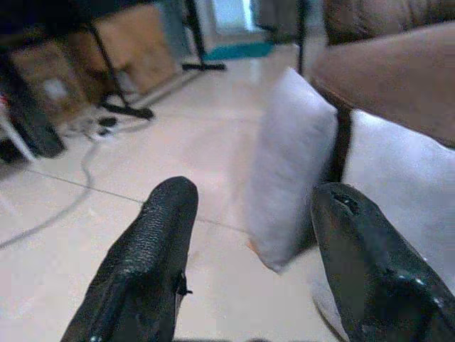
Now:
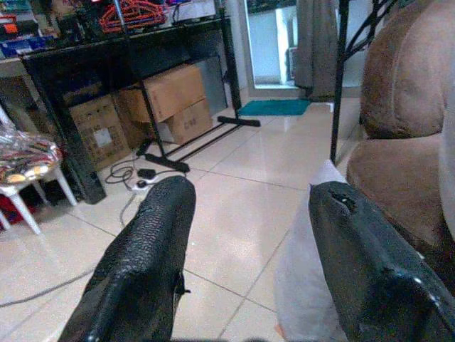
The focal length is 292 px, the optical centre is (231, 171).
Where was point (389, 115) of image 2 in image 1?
[349, 12]
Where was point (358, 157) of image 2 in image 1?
[322, 61]
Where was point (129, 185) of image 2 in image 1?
[89, 135]
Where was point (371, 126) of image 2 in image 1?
[333, 29]
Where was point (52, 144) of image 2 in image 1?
out of view
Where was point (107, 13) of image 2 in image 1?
out of view
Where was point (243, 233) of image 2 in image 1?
[212, 167]
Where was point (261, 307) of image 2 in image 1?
[233, 229]
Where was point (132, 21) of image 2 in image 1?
out of view
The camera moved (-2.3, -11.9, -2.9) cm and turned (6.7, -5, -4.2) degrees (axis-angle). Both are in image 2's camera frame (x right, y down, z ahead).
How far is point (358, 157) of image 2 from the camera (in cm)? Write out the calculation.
Match in image 1: (322, 61)
Lens distortion: small
Corrected for the turn = (322, 61) rotated by (-6.7, 5, 4.2) degrees = (354, 103)
Shift in y = 103 − 157 = -54 px
Pixels from centre = 103 − 171 = -68 px
Depth = (focal length × move down − pixels from centre × move ahead) ÷ shift = (292 × (-11.9) − (-68) × (-2.9)) ÷ (-54) = (-3474.8 − 197.2) ÷ (-54) = -3672 ÷ (-54) = 68.0 cm
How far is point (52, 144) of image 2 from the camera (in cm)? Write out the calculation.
Match in image 1: out of view, so can't triangulate
Depth by eye ≈ 125.5 cm
